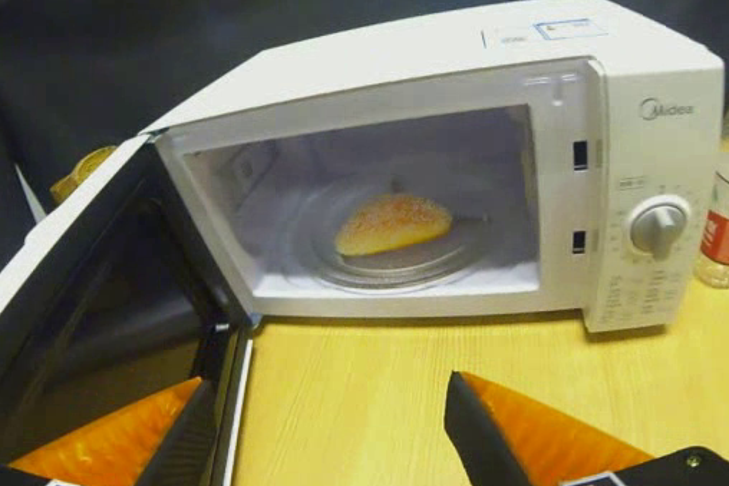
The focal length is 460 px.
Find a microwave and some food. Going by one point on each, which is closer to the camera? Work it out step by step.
Microwave: at (528, 112), depth ~ 25.5 cm
Food: at (401, 220), depth ~ 42.6 cm
Compare the depths: 25.5 < 42.6
Closer to the camera: microwave
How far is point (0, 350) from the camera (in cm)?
14.7
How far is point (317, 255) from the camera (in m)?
0.435
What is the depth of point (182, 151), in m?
0.348
